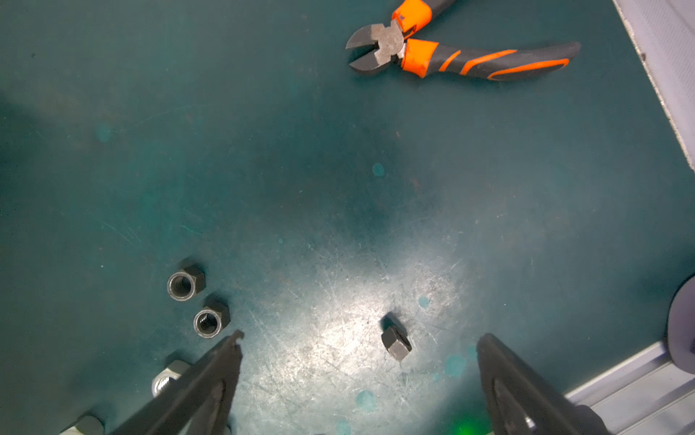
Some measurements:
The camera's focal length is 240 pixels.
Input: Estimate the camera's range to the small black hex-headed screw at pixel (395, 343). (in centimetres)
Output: 17.2 cm
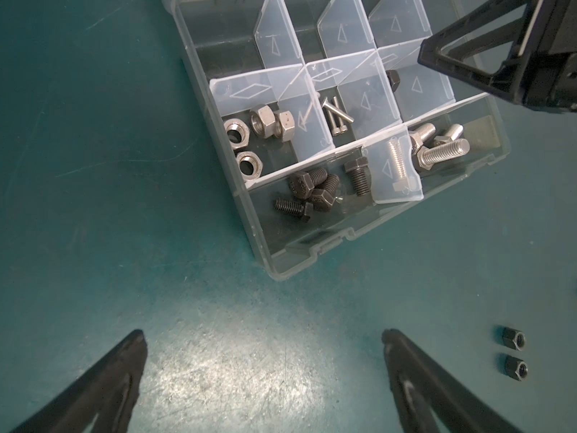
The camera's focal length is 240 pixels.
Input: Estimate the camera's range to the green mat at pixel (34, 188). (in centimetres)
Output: 14.9 cm
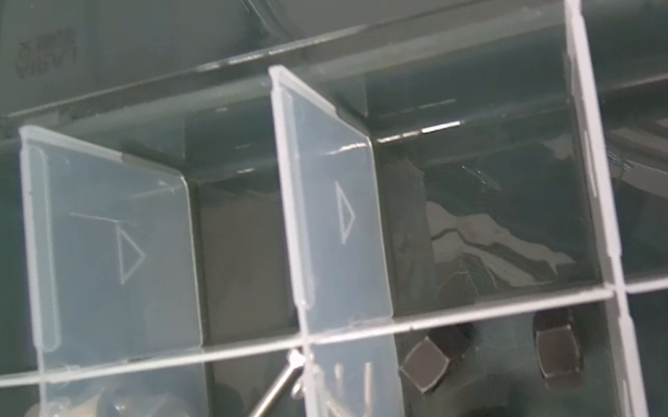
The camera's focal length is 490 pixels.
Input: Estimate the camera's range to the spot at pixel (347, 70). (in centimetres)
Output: 14.4 cm
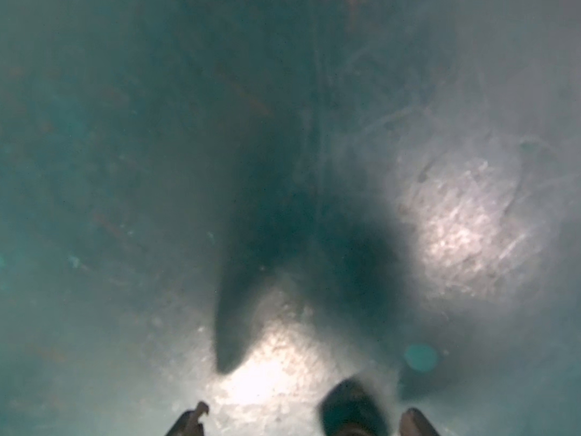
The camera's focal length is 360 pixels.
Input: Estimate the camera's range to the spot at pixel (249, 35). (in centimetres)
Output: 8.2 cm
